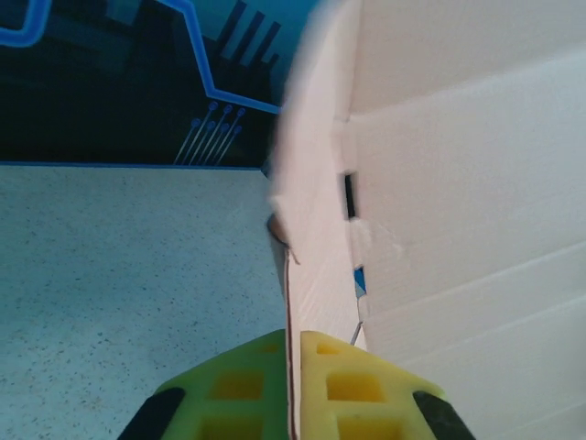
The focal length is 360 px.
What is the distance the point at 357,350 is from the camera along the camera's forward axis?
0.078 metres

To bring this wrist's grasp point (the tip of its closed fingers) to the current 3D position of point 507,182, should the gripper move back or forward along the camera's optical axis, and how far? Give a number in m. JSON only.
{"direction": "forward", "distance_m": 0.049}

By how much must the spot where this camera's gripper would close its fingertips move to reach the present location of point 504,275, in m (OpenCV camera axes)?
(0.095, -0.009, 0.069)

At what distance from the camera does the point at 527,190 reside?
145 millimetres

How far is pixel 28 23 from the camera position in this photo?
1.203 feet

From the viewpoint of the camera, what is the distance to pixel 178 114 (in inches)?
23.19

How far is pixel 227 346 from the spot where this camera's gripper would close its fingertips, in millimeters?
377

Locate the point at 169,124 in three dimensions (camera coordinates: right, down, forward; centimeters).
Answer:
(-20.6, -15.9, 59.4)

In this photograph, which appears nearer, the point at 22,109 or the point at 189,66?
the point at 22,109

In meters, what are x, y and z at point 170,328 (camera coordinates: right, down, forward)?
(-0.141, 0.126, 0.410)

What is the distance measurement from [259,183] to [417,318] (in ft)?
2.178

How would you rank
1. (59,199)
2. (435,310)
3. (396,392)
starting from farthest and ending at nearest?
(59,199)
(435,310)
(396,392)

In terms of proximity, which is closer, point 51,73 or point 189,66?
point 51,73

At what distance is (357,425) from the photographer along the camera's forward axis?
0.189 feet

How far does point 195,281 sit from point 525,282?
403 mm

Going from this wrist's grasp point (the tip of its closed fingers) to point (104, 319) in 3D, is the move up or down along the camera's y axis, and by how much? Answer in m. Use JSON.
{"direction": "down", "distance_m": 0.071}

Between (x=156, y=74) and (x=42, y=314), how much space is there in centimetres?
34.6

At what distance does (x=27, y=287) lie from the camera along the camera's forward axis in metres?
0.348

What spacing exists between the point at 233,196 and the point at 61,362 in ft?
1.396

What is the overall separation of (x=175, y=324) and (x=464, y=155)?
0.379m

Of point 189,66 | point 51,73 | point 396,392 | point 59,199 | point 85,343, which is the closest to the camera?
point 396,392

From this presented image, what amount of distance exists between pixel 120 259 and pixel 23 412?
18.7 cm

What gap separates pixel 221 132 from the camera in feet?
2.280

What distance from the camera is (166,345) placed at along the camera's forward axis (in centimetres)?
39.2

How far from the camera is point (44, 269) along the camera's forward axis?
37.1cm

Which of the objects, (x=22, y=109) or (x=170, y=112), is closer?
(x=22, y=109)

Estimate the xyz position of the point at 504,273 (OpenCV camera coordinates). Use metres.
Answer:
(0.096, 0.025, 0.161)
